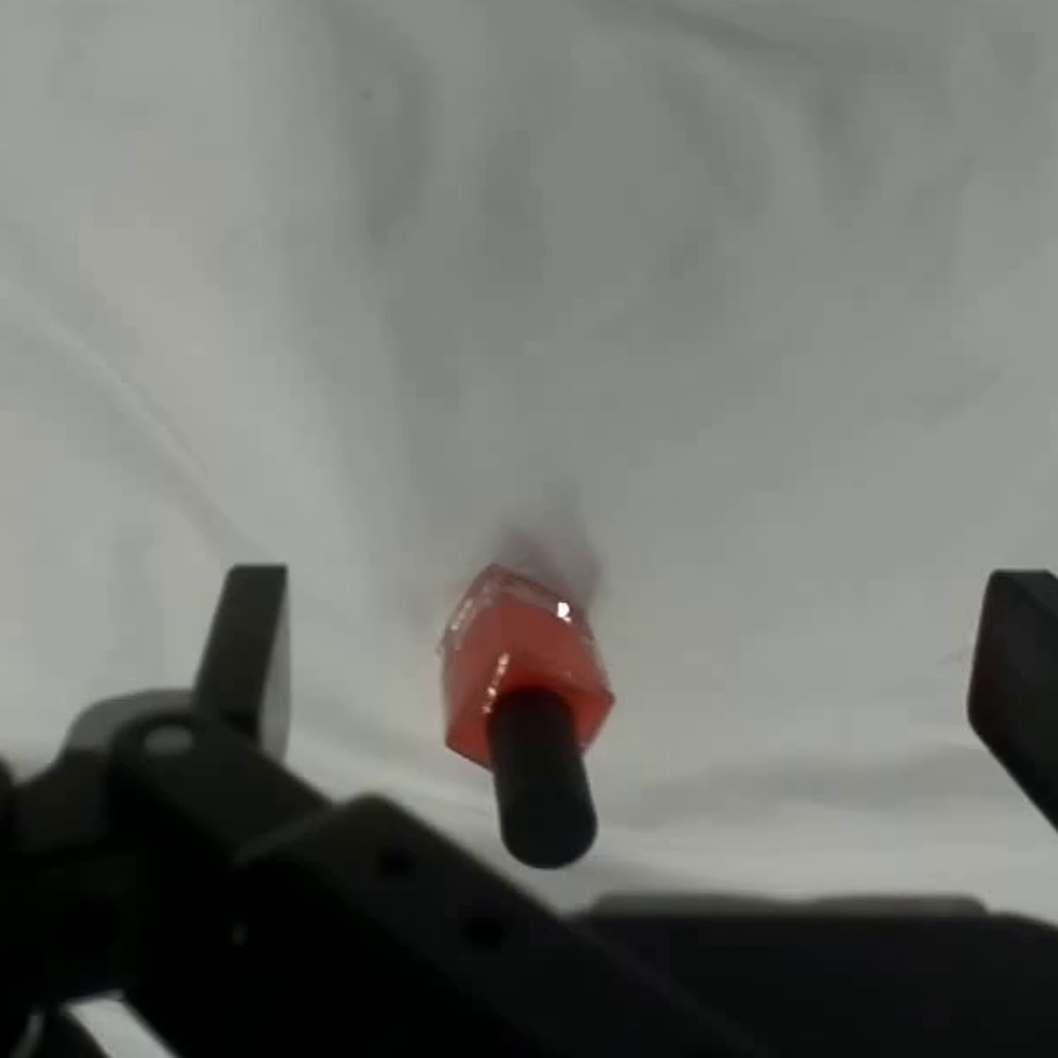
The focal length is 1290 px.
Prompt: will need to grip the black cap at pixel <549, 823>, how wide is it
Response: Somewhere near 16mm.

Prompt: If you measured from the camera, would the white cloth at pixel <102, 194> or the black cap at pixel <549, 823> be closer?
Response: It looks like the black cap is nearer.

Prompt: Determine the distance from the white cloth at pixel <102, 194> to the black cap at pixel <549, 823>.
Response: Just about 156mm.

